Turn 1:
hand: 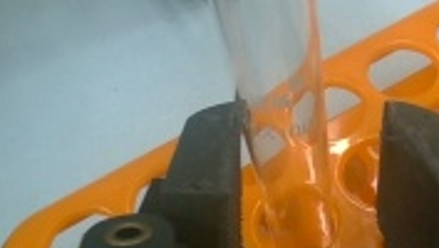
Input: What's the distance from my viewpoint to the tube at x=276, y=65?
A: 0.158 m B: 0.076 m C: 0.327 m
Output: B
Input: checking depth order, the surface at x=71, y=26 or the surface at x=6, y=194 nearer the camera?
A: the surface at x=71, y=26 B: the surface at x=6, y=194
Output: B
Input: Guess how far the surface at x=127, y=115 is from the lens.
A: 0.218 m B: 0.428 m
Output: A
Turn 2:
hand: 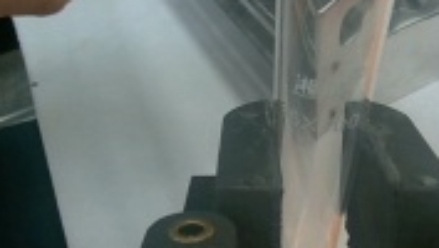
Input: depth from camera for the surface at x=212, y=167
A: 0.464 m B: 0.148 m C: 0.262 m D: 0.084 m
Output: C
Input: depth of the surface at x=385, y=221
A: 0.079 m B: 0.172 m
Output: A
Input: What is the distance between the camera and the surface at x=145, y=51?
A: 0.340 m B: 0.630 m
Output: A
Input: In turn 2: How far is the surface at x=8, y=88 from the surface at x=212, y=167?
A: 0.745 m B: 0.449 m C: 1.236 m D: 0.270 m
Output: C
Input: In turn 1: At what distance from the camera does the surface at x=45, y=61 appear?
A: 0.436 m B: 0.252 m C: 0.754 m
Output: B
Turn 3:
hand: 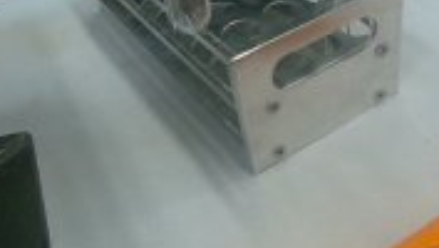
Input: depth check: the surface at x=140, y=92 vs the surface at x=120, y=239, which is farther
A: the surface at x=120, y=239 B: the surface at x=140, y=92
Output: B
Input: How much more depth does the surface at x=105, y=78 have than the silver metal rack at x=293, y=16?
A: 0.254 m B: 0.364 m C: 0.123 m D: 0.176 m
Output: C
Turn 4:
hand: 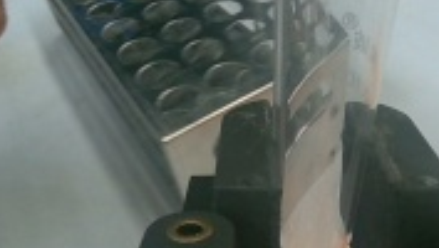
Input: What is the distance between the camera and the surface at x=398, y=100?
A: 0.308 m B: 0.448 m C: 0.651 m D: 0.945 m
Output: A
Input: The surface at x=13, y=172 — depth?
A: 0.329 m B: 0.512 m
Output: A
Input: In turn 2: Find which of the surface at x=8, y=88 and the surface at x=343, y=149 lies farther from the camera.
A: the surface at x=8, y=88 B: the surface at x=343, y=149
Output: A
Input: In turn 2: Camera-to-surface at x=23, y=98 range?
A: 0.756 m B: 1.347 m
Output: B
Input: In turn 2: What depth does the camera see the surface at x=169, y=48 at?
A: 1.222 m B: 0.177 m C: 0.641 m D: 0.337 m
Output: D
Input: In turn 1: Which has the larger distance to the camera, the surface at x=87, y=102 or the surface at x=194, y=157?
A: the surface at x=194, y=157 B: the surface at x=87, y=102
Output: B
